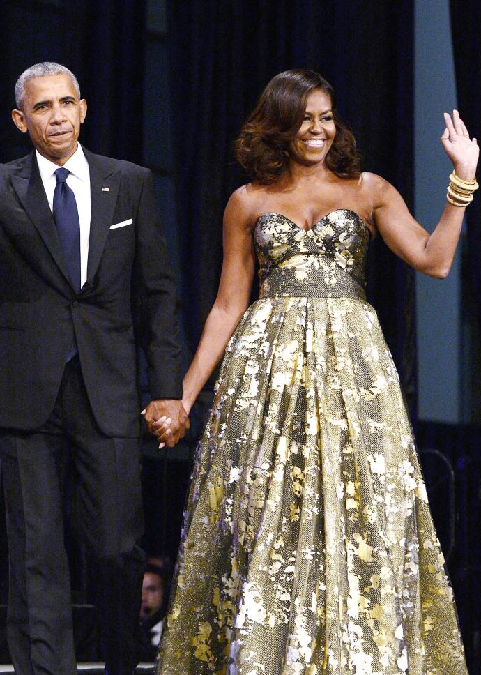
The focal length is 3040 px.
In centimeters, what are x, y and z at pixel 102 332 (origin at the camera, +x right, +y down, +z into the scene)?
(-30, -1, 668)

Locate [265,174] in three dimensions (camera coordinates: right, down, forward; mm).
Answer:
(61, -390, 7277)

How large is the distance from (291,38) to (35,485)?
17.1 ft

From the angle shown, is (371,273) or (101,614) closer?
(101,614)

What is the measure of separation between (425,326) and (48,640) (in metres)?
10.7

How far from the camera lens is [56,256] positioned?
6.63m

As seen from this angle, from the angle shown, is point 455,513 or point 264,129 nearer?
point 264,129

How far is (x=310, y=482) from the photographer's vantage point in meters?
6.72

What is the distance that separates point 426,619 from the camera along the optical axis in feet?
22.9

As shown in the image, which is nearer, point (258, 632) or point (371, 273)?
point (258, 632)

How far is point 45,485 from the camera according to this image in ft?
21.4

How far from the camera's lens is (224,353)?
24.1 feet

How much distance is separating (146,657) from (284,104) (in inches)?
130

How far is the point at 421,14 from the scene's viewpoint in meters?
16.3

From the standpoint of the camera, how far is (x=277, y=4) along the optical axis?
11.6 m

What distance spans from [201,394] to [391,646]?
4.77 metres

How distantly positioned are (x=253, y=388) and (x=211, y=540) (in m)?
0.36

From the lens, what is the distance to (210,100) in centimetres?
1174

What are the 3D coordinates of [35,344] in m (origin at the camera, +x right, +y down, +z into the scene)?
(-0.45, 0.02, 6.60)

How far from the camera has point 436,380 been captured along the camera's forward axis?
16996mm

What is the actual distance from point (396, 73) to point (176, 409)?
410cm
